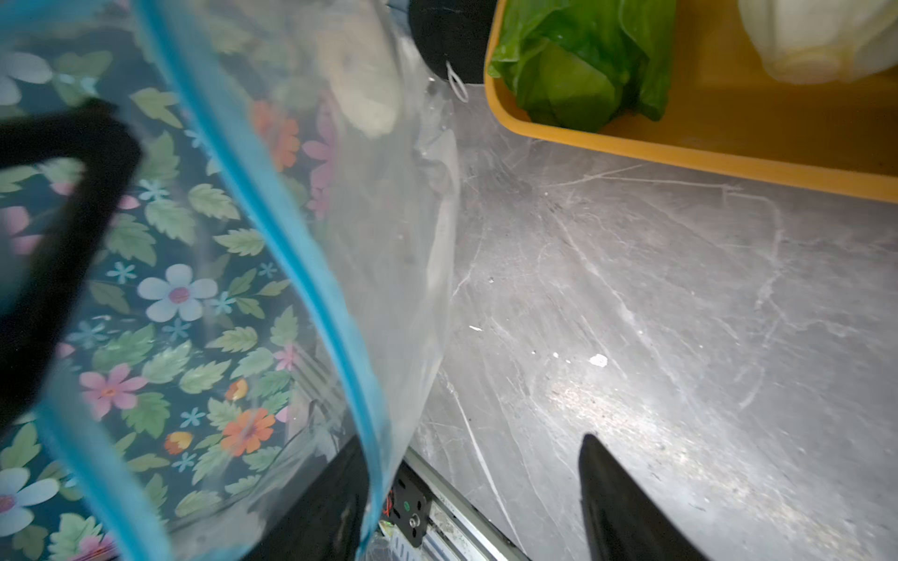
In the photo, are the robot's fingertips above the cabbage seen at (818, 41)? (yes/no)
No
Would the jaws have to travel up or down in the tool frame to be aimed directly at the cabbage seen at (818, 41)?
Up
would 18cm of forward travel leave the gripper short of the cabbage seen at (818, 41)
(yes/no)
No
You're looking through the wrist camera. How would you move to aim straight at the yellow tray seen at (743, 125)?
Right: 16.5cm, then up: 7.8cm
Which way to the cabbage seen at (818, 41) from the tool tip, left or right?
Right
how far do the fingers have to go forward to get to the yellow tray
About 14.3cm
